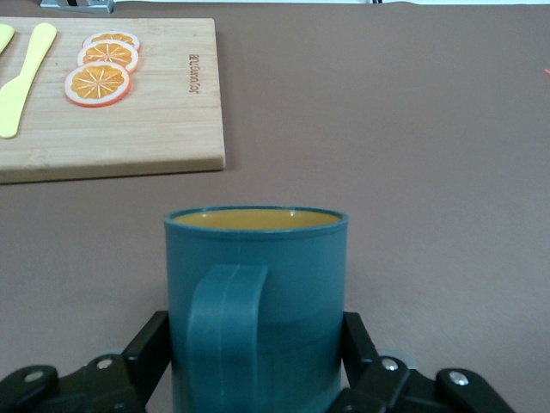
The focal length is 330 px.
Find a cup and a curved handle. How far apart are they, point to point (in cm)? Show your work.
Cup: at (256, 273), depth ≈ 10.6 cm
Curved handle: at (222, 327), depth ≈ 9.3 cm
Difference across the image ≈ 1.5 cm
Depth difference = 10.6 − 9.3 = 1.3 cm
Distance = √(difference across the image² + depth difference²) = √(1.5² + 1.3²) = 2.0 cm
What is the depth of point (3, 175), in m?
0.249
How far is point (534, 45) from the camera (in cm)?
46.2
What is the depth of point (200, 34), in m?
0.377
